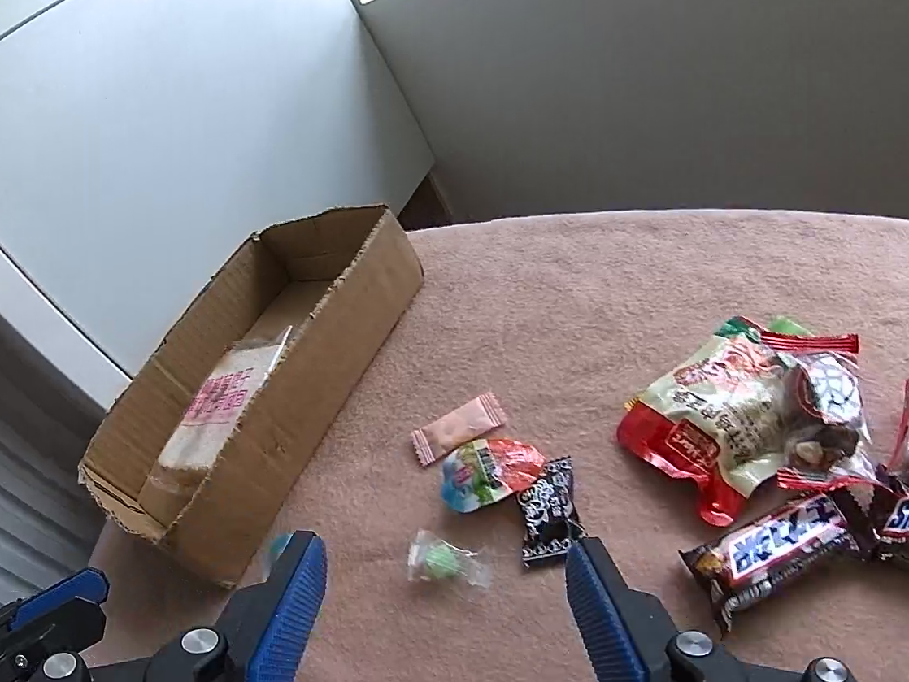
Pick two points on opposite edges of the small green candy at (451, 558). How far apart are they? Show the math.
Real span ≈ 3.3 cm
Edges: (408, 554), (481, 561)
Apparent span = sqrt((481 - 408)^2 + (561 - 554)^2) = 73 px
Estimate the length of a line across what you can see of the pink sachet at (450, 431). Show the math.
Real span ≈ 5.1 cm
Edges: (414, 451), (499, 406)
Apparent span = sqrt((499 - 414)^2 + (451 - 406)^2) = 96 px
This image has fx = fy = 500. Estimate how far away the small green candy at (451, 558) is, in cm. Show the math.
Distance = focal length * real span / apparent span = 500 * 3.3 / 73 = 22.6 cm
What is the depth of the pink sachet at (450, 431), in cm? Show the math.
Distance = focal length * real span / apparent span = 500 * 5.1 / 96 = 26.6 cm
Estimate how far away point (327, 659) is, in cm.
21.2
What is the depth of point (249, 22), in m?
0.438
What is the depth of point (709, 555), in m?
0.160
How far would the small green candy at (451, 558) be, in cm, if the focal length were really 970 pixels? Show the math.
Distance = focal length * real span / apparent span = 970 * 3.3 / 73 = 43.8 cm
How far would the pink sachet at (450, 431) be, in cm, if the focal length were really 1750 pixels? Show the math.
Distance = focal length * real span / apparent span = 1750 * 5.1 / 96 = 93.0 cm
